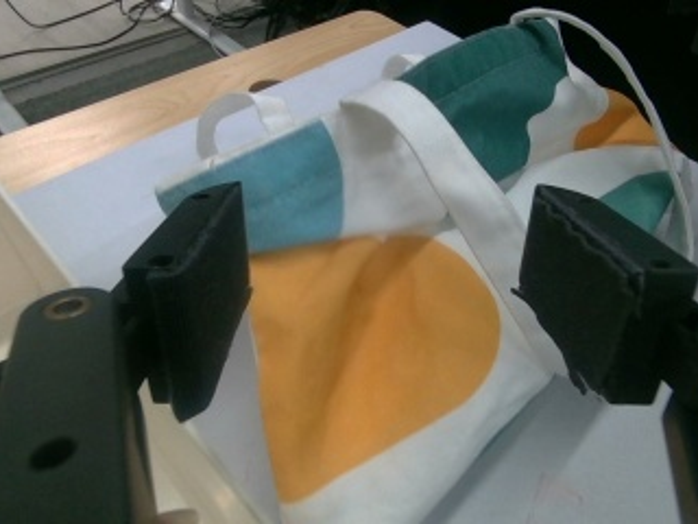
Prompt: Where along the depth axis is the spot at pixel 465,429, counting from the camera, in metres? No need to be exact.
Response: 0.22 m

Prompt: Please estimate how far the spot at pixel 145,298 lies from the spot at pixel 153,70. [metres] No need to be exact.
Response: 1.75 m

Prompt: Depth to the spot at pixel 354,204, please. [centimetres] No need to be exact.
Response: 27 cm

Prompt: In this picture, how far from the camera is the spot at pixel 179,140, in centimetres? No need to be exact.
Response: 41 cm

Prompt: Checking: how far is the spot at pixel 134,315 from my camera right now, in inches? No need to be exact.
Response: 3 in

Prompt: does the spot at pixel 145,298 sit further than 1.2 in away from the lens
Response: yep

